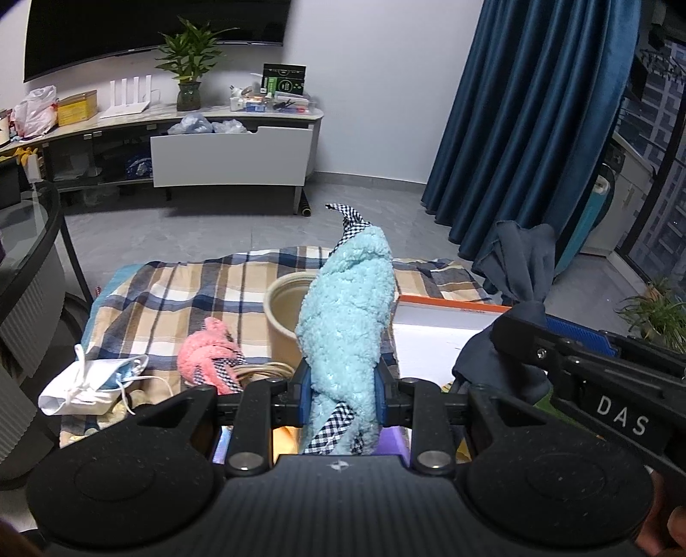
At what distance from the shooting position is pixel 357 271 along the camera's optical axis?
6.63 inches

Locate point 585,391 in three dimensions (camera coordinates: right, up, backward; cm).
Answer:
(8.3, -3.4, -8.2)

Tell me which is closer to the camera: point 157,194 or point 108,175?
point 108,175

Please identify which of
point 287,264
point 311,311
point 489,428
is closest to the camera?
point 489,428

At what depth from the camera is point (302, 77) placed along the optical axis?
117.6cm

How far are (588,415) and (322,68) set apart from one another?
160.8 cm

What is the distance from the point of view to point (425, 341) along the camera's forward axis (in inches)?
15.80

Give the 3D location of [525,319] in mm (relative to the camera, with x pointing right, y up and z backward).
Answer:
(100, -15, -154)

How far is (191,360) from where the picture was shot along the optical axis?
0.257m

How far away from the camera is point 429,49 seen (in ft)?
3.992

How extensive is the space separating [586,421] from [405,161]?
1.803 meters

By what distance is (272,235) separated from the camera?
1231 mm

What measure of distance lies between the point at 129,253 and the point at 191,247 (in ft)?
0.842

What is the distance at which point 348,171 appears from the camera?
1.670m

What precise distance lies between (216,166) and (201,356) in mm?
996

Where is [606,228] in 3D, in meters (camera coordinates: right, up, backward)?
(1.927, 0.467, -1.704)

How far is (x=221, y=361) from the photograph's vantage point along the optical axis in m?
0.260

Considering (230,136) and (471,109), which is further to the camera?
(471,109)

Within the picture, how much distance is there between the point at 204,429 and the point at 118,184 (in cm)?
142.9

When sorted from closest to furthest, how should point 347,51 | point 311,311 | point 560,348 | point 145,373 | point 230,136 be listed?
1. point 560,348
2. point 311,311
3. point 145,373
4. point 230,136
5. point 347,51

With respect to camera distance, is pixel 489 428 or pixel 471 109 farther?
pixel 471 109

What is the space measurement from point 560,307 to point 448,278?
3.875 feet

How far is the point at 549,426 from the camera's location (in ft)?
0.202
